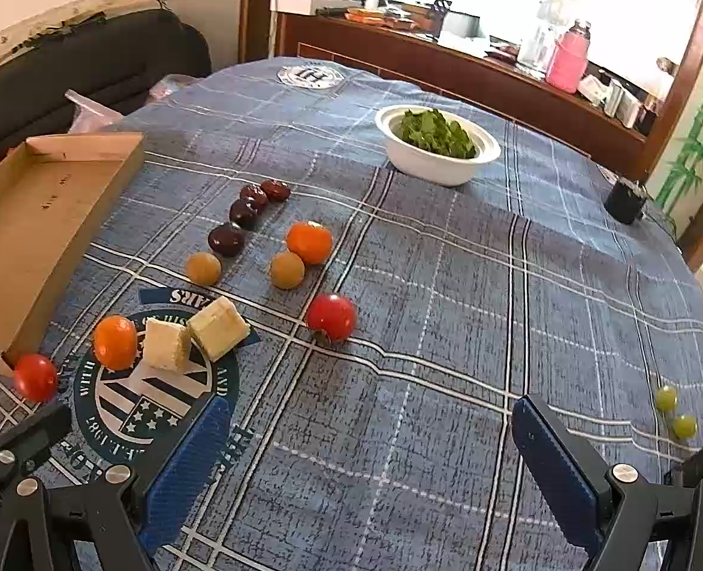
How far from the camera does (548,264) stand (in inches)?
13.39

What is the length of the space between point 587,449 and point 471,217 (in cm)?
32.5

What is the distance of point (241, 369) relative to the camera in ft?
0.73

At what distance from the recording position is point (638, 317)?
30.3cm

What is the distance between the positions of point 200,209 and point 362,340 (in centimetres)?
20.3

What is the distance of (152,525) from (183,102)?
60.2 centimetres

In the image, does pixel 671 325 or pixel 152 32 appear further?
pixel 152 32

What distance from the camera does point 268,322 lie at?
0.25 metres

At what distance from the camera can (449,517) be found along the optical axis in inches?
6.67

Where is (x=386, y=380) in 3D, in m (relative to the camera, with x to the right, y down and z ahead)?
(0.022, 0.061, 0.229)

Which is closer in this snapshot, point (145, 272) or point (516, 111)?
point (145, 272)

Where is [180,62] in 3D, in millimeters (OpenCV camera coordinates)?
(-626, -802, 1050)

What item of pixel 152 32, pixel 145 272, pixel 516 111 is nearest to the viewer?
pixel 145 272

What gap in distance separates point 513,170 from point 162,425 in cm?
51.5

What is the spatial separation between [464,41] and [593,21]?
385 millimetres

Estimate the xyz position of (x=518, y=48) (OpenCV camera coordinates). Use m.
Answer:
(0.450, -0.659, 0.787)

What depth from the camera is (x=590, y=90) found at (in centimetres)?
64.4

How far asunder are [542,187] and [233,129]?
1.419 ft

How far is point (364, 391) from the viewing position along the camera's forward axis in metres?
0.22

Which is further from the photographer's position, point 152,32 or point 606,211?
point 152,32

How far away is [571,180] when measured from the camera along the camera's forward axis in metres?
0.49

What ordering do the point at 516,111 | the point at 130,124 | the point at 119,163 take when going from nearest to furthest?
1. the point at 119,163
2. the point at 130,124
3. the point at 516,111

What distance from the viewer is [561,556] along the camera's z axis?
0.492 ft
